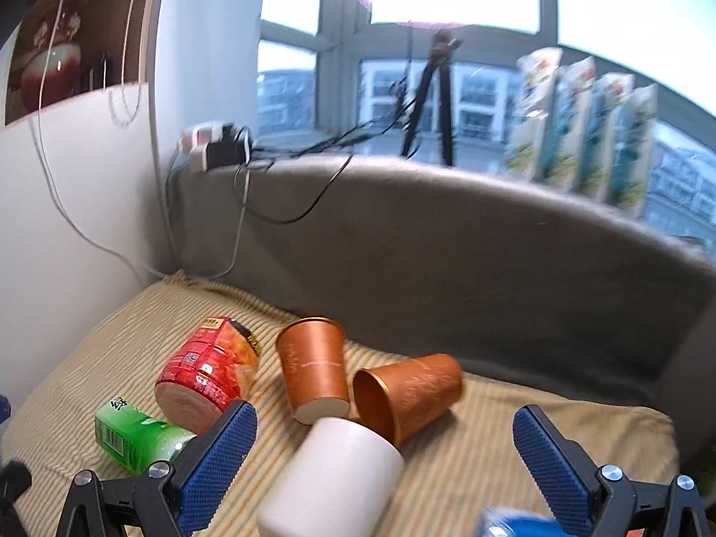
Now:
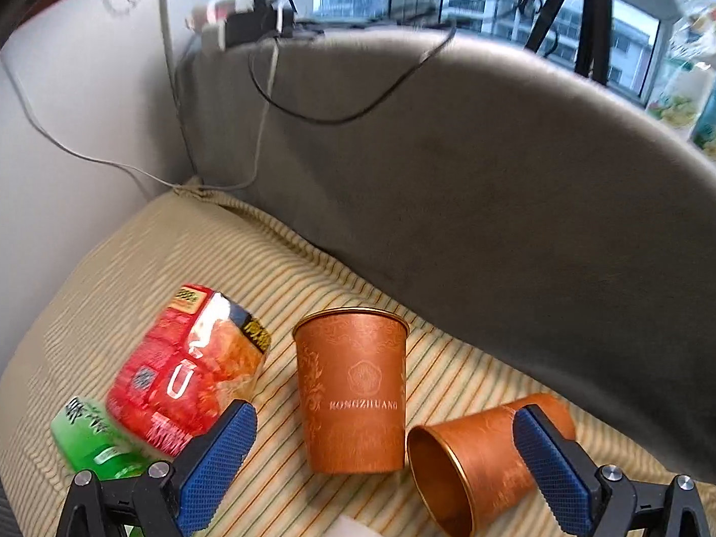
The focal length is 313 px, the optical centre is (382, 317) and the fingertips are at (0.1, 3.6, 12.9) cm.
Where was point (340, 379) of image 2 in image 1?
[307, 352]
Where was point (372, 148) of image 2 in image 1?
[311, 235]
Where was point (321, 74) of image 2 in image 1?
[276, 190]
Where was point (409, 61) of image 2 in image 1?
[327, 178]
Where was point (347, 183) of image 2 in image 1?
[297, 261]
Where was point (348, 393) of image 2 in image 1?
[313, 358]
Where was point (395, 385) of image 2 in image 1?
[340, 357]
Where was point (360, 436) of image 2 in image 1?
[323, 379]
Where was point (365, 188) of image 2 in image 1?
[309, 262]
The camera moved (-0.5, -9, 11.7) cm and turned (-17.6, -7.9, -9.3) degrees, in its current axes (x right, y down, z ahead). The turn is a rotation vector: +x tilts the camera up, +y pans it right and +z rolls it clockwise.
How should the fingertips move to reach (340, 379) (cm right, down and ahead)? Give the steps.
In image 1: (307, 352)
Lens distortion: small
Corrected for the turn = (307, 352) rotated by (17.6, 7.9, 9.3) degrees = (354, 246)
Parallax in y = 246 - 379 = -133 px
Pixels from centre = 246 - 317 = -71 px
Depth = (focal length · move down - pixels from centre · move ahead) / parallax = (313 · (-9) - (-71) · 11.7) / (-133) = (-2817 - (-830.7)) / (-133) = -1986.3 / (-133) = 14.9 cm
Right of the camera = (x - centre x) · depth / focal length = (340 - 382) · 14.9 / 313 = -2.0 cm
Down from the camera = (y - centre y) · depth / focal length = (379 - 317) · 14.9 / 313 = 3.0 cm
From the fingertips = (right, down, depth) - fingertips = (-2.0, 3.0, 14.9) - (0.1, 3.6, 12.9) = (-2.1, -0.6, 2.0) cm
Between the fingers? no
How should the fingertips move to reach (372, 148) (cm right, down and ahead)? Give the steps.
In image 1: (311, 235)
Lens distortion: too large to triangulate
Depth by eye ≈ 20.7 cm
Right of the camera ≈ -0.7 cm
Down from the camera ≈ -12.5 cm
From the fingertips = (right, down, depth) - fingertips = (-0.7, -12.5, 20.7) - (0.1, 3.6, 12.9) = (-0.8, -16.1, 7.8) cm
Between the fingers? no
